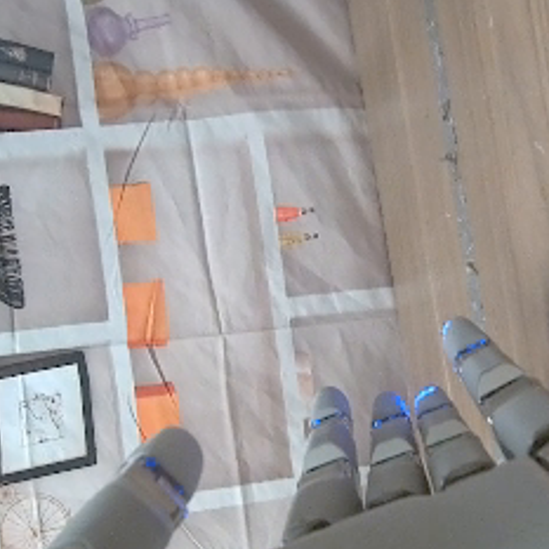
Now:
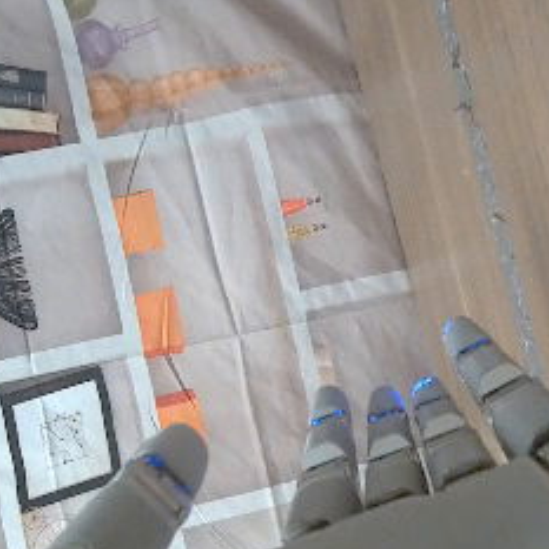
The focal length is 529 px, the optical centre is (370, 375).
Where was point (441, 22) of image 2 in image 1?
[436, 72]
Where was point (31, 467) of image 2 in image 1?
[7, 443]
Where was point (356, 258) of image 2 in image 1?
[344, 270]
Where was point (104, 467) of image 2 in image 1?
[80, 450]
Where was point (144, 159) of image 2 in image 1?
[145, 151]
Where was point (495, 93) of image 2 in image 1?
[477, 154]
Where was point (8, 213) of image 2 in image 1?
[4, 189]
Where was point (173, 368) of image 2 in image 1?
[155, 360]
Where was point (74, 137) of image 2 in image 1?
[76, 121]
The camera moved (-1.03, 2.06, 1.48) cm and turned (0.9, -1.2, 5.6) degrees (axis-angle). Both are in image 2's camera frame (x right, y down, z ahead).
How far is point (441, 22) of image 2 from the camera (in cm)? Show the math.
In image 1: (436, 72)
Lens distortion: small, but non-square pixels can throw off triangulation
Depth by eye ≈ 29.4 cm
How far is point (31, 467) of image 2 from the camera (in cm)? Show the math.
In image 1: (7, 443)
Lens distortion: small, but non-square pixels can throw off triangulation
Depth by eye ≈ 49.1 cm
